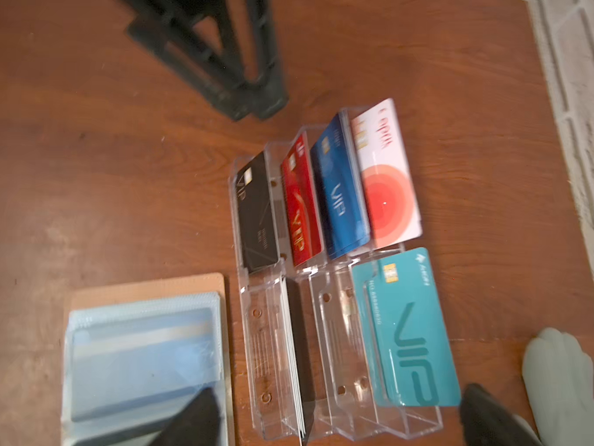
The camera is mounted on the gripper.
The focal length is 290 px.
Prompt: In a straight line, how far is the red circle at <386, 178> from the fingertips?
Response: 141mm, roughly.

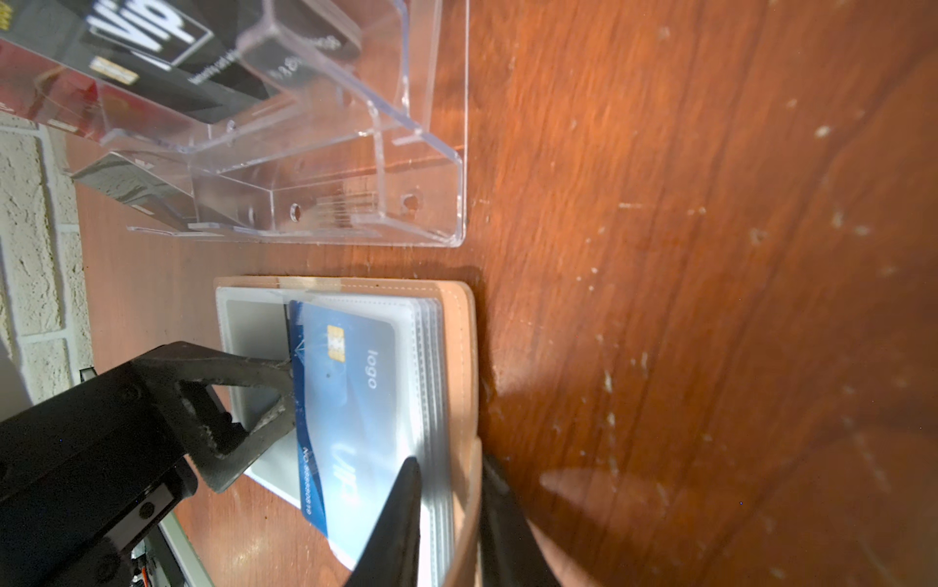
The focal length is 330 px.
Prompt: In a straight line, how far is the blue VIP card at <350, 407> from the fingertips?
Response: 37mm, roughly.

